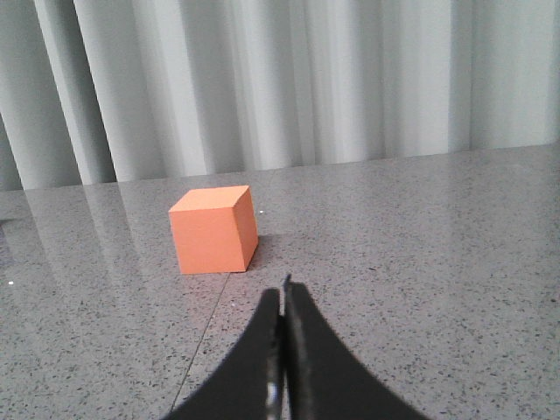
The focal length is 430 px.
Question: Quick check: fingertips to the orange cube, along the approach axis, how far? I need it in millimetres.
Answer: Approximately 243 mm

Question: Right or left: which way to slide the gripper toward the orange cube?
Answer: Left

